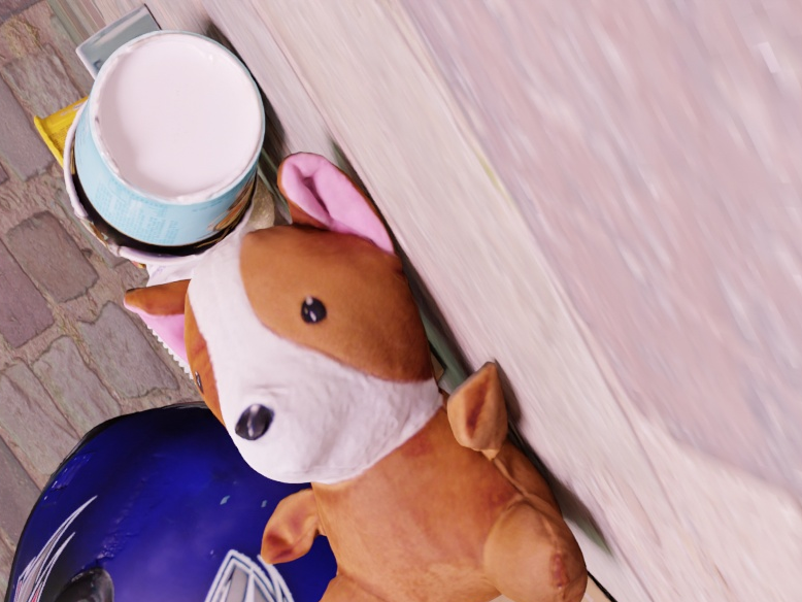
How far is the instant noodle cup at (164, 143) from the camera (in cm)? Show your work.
Opposite edges: (164, 30), (164, 258)
Actual size ≈ 11.5 cm
Size in the image = 258 - 30 = 228 px
Focal length ≈ 950 px
Distance from the camera = focal length × actual size / size in the image = 950 × 11.5 / 228 = 47.9 cm
